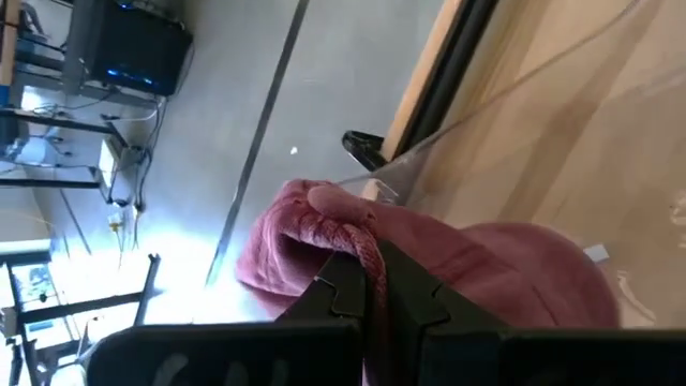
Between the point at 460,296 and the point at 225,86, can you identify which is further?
the point at 225,86

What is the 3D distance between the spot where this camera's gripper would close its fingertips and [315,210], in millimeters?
25

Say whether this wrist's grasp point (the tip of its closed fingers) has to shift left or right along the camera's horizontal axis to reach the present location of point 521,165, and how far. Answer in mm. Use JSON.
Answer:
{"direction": "right", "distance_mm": 118}

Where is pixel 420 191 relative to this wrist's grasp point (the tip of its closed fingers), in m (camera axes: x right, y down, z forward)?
(0.055, -0.023, 0.193)

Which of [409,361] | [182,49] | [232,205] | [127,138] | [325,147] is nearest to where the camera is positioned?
[409,361]

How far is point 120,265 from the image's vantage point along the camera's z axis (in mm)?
3008

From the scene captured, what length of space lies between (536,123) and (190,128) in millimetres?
2440

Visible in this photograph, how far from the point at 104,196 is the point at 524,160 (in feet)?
11.465

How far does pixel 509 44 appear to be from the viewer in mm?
259

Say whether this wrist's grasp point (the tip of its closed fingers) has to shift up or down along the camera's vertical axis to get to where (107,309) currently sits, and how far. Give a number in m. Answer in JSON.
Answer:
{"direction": "down", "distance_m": 0.833}

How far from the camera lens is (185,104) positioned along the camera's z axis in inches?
93.44

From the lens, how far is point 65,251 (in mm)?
3855

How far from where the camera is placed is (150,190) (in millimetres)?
2723

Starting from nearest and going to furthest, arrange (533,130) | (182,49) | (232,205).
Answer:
(533,130) → (232,205) → (182,49)

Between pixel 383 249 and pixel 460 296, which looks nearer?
pixel 460 296

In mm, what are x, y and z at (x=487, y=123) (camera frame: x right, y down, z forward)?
(110, -56, 269)

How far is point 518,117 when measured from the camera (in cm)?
25.4

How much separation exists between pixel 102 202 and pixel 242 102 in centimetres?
220.7

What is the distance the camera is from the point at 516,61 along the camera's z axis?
256 mm

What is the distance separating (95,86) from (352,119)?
198.9cm

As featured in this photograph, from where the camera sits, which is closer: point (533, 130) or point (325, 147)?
point (533, 130)

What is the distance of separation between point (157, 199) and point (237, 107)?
1.186m

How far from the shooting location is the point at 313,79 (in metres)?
1.603

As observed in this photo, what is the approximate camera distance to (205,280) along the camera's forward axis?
220.7 centimetres

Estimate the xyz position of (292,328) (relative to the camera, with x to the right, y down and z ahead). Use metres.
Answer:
(-0.005, 0.013, 0.035)

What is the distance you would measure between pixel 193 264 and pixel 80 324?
1603 mm

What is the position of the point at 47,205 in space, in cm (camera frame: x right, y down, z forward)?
(-363.1, 11.1, 418.0)
